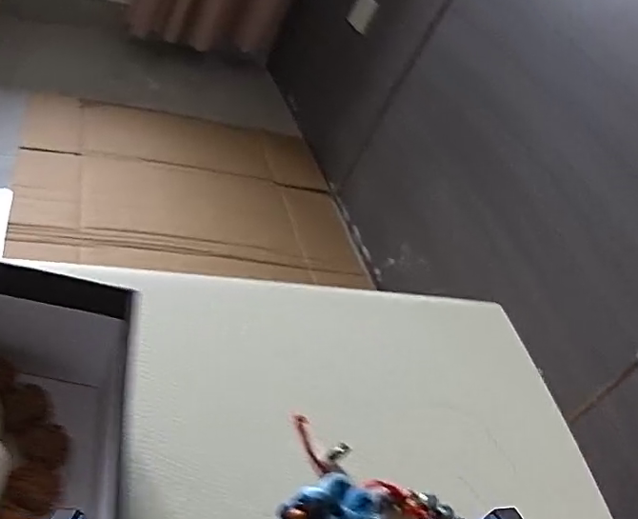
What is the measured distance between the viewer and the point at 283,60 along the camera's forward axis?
1.64 m

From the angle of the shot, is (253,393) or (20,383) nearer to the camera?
(20,383)

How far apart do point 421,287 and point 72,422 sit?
85.8 centimetres

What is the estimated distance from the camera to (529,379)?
0.35m

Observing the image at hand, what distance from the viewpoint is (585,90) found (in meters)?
0.75

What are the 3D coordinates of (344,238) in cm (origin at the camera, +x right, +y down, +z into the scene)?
(5.2, -4.4, 121.2)

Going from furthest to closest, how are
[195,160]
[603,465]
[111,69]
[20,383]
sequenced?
[111,69], [195,160], [603,465], [20,383]

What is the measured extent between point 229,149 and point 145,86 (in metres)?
0.30

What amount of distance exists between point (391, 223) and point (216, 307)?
856 mm

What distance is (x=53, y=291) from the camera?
18.5 cm

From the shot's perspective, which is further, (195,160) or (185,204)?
(195,160)

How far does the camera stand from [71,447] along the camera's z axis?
19.1cm

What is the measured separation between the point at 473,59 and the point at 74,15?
1.12 metres

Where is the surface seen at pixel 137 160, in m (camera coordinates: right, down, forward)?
(-0.356, -0.205, 1.125)

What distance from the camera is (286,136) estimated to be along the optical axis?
144.9cm

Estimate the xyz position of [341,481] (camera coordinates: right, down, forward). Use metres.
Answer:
(0.010, 0.088, 0.222)

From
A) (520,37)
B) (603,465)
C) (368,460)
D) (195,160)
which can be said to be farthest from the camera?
(195,160)

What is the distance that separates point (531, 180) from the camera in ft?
2.70

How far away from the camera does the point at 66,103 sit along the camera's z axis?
1182mm

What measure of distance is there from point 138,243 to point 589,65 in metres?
0.76

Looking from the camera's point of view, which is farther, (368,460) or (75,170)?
(75,170)

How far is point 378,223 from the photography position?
115.1cm

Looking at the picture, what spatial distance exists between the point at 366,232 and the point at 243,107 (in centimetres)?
54.3
